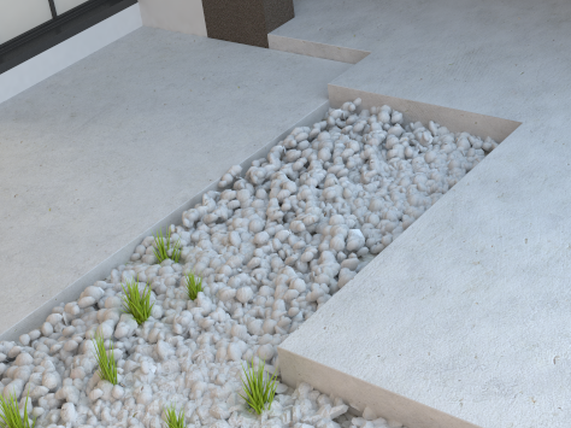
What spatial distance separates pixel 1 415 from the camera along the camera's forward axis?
7.58 feet

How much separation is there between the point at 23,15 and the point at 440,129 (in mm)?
1715

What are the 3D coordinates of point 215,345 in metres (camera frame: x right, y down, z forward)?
(-0.17, 0.32, 2.59)

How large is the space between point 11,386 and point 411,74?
5.77 feet

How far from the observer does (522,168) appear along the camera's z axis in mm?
2959

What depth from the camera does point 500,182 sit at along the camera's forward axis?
2.91 m

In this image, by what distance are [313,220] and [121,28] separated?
176cm

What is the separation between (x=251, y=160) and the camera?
3.34 m

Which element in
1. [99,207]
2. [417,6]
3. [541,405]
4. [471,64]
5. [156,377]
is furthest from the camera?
[417,6]

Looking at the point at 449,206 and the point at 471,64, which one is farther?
the point at 471,64

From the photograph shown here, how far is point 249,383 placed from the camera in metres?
2.35

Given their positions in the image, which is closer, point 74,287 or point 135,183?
point 74,287

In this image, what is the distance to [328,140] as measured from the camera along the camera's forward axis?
3332 millimetres

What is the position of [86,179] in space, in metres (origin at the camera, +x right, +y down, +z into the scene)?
(-0.63, -0.11, 3.34)

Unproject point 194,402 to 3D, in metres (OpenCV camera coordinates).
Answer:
(-0.21, 0.43, 2.40)

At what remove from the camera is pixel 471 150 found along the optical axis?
3218 mm

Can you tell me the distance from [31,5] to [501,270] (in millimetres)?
2318

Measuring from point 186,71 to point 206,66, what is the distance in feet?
0.26

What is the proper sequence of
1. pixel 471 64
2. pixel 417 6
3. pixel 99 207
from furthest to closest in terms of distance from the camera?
pixel 417 6 > pixel 471 64 > pixel 99 207

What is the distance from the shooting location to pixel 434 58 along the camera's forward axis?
3.64 metres

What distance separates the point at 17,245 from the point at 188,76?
3.75 ft

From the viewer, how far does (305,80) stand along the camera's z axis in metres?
3.77
